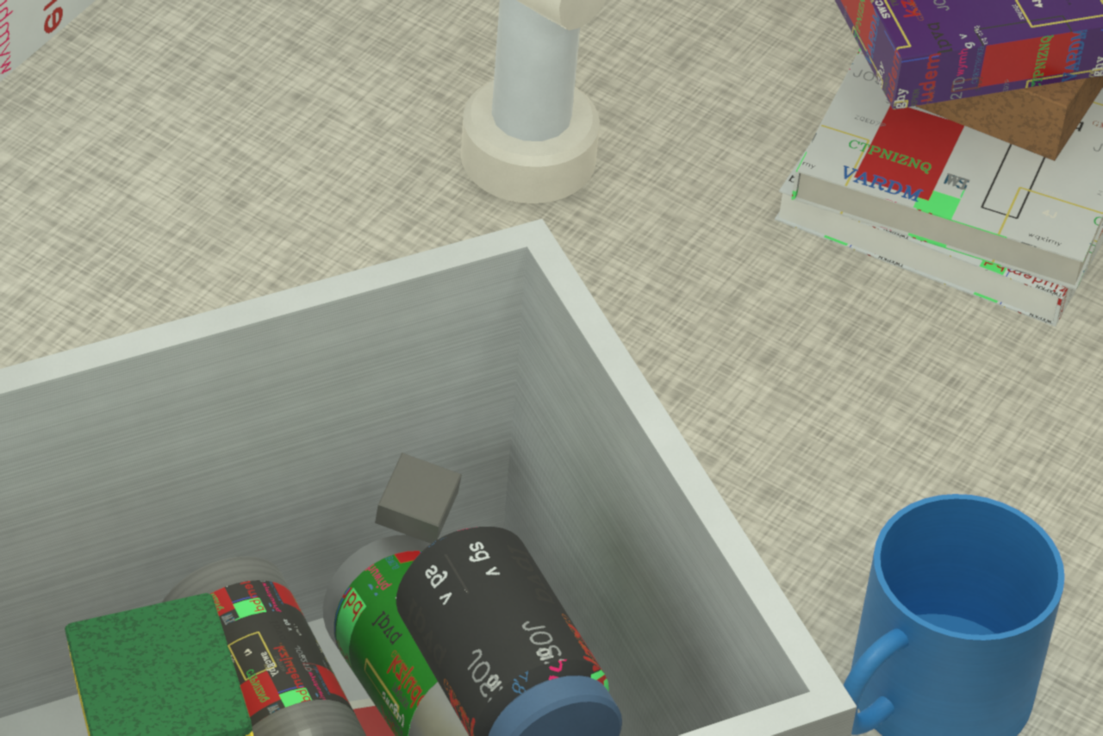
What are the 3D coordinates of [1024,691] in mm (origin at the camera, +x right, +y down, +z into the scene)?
(221, 151, 1708)

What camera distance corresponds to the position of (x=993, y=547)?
1738mm

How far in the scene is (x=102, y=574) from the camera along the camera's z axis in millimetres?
1661

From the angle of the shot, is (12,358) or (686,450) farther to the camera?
(12,358)

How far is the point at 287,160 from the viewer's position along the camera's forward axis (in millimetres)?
1978

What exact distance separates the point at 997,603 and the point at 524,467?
242 mm

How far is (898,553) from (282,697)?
1.078ft

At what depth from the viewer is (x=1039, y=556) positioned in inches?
67.54

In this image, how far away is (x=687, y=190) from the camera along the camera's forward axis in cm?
198.3

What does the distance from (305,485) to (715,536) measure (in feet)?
0.797

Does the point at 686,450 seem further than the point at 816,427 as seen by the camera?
No

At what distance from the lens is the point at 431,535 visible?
1.656 m

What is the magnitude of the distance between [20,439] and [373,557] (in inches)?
6.89

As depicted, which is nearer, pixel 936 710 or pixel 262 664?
pixel 262 664

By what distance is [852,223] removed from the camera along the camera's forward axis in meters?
1.949

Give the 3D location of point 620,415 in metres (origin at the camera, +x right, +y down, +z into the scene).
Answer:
(0.030, 0.021, 1.579)

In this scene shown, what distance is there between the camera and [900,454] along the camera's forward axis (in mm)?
1858

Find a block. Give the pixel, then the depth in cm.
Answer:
[418,498], 165.5 cm
